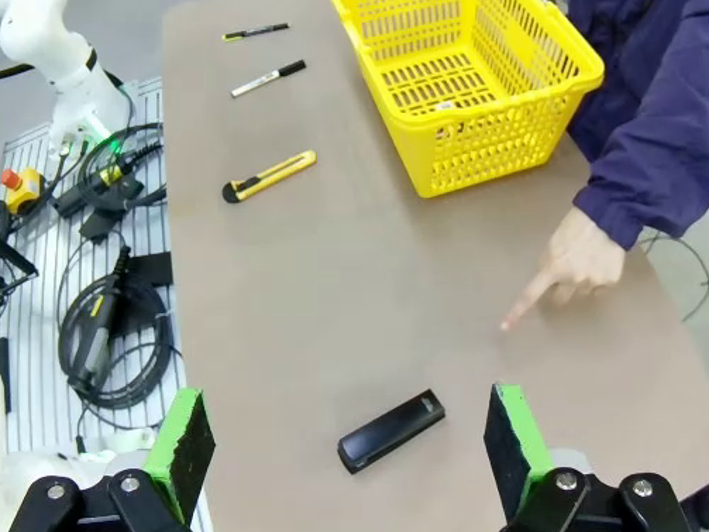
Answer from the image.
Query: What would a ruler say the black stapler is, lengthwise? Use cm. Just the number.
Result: 11.9
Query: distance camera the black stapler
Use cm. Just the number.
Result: 49.6
